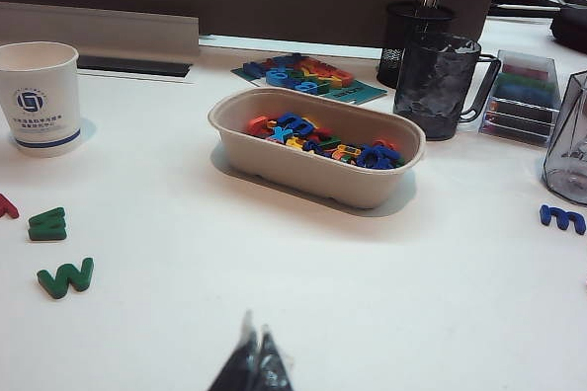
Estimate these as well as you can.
- Estimate how far the beige tray at pixel (358, 187) sits to the left or right of the gripper tips.
Options: right by 0.05 m | left by 0.05 m
- right by 0.05 m
- Would you say the paper cup at pixel (33, 77) is left or right of the gripper?
Options: left | right
- left
- Question for the scene: gripper goes 0.7 m ahead in its facing direction — is the paper cup at pixel (33, 77) still beyond it?
Options: No | Yes
- No
- How far to go forward till I'm level with the beige tray at pixel (358, 187)?
Options: 0.48 m | 0.23 m
- 0.23 m
